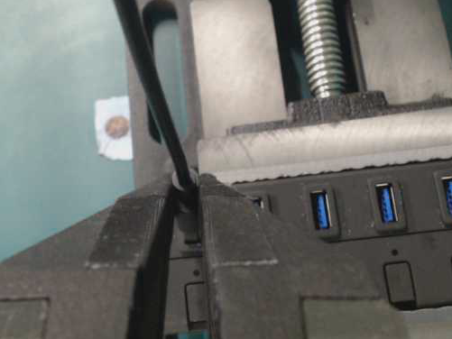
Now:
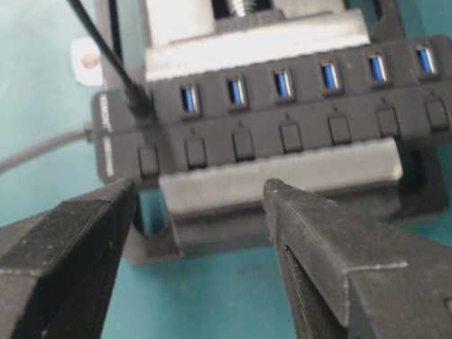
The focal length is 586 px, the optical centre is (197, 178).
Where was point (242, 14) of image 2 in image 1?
[326, 95]
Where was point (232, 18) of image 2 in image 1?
[313, 99]
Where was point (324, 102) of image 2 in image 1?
[444, 233]
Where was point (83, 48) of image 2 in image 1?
[110, 111]
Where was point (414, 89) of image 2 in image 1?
out of view
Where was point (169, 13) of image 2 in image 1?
[224, 80]
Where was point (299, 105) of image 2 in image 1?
[410, 236]
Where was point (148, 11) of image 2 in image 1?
[197, 75]
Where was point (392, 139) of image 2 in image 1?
out of view
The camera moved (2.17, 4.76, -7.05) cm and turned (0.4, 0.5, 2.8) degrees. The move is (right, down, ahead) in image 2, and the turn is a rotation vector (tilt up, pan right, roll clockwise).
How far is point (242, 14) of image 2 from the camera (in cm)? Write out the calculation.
In image 1: (326, 95)
Lens distortion: small
Corrected for the turn = (326, 95) rotated by (-0.4, -0.5, -2.8) degrees = (316, 93)
Parallax in y = 93 − 14 = 79 px
Pixels from centre = 93 − 178 = -85 px
Depth = (focal length × move down − pixels from centre × move ahead) / parallax = (586 × 4.76 − (-85) × (-7.05)) / 79 = (2789.36 − 599.25) / 79 = 2190.11 / 79 = 27.7 cm
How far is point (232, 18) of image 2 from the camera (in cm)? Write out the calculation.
In image 1: (313, 99)
Lens distortion: small
Corrected for the turn = (313, 99) rotated by (-0.4, -0.5, -2.8) degrees = (304, 98)
Parallax in y = 98 − 18 = 80 px
Pixels from centre = 98 − 178 = -80 px
Depth = (focal length × move down − pixels from centre × move ahead) / parallax = (586 × 4.76 − (-80) × (-7.05)) / 80 = (2789.36 − 564) / 80 = 2225.36 / 80 = 27.8 cm
